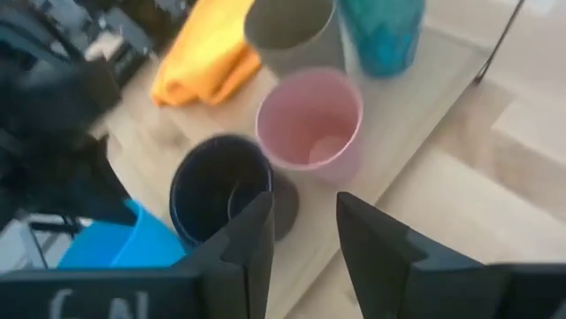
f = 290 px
The approach depth from the fingertips to the pink cup at (309, 118) is about 184 millimetres.
To be level with the black mug at (225, 173), the gripper must still advance 191 millimetres.
Measured sideways from the fingers, the position of the black mug at (225, 173) is 73 millimetres to the left.
